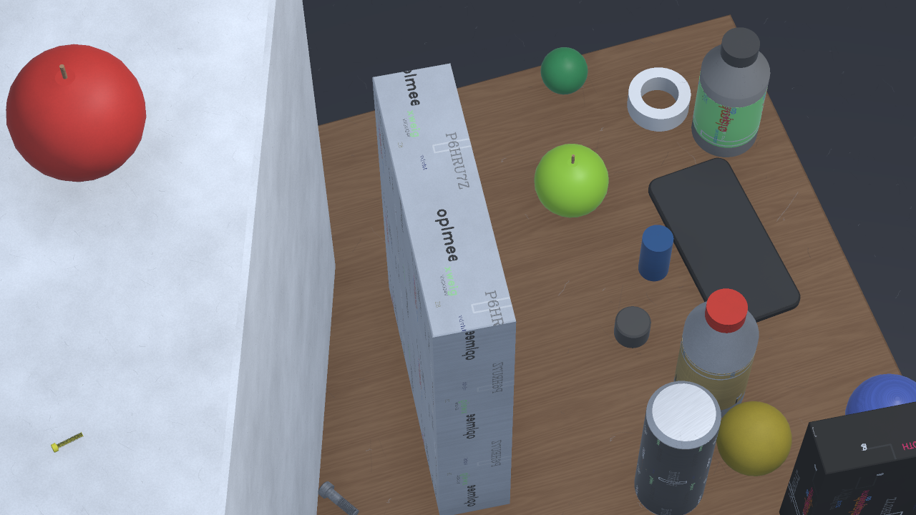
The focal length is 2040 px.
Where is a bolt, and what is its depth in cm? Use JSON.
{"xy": [65, 442], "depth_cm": 105.4}
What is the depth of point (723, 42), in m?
1.608
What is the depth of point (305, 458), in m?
1.453
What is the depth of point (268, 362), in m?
1.207
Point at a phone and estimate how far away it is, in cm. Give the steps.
Pixel: (723, 237)
Opposite edges: (685, 264), (761, 223)
Size in the image = √((761 - 685)² + (264 - 223)²) = 86 px
Actual size ≈ 7.4 cm
Depth = focal length × actual size / size in the image = 2040 × 7.4 / 86 = 175.5 cm
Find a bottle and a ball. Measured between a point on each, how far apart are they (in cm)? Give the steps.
Bottle: at (731, 94), depth ≈ 162.6 cm
Ball: at (754, 438), depth ≈ 151.7 cm
Gap in the image plane ≈ 26.5 cm
Depth gap = 162.6 - 151.7 = 10.9 cm
Total distance = √(gap in the image plane² + depth gap²) = √(26.5² + 10.9²) = 28.7 cm
